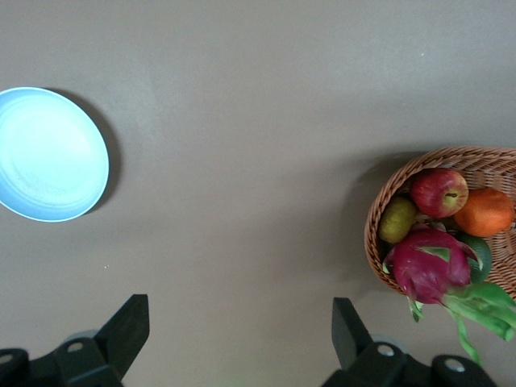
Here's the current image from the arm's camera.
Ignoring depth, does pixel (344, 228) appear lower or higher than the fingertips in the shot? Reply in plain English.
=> Pixel (344, 228) is higher in the shot.
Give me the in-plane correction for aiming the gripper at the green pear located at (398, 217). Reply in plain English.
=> Aiming the tool tip at the green pear located at (398, 217) without moving forward requires 20.8 centimetres to the right and 0.8 centimetres up.
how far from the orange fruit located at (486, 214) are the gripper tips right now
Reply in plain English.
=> From the fingertips, the distance to the orange fruit located at (486, 214) comes to 44.1 centimetres.
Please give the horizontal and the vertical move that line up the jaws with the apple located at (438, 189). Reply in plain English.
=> Centering the claw on the apple located at (438, 189) means moving it 25.3 centimetres to the right and 4.9 centimetres up.
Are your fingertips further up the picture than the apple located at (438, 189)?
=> No.
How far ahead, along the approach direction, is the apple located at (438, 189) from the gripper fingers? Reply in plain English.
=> Along where the gripper points, the separation between its tips and the apple located at (438, 189) is 26.7 centimetres.
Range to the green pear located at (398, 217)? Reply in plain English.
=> From the viewpoint of this photo, the green pear located at (398, 217) is 44.6 centimetres away.
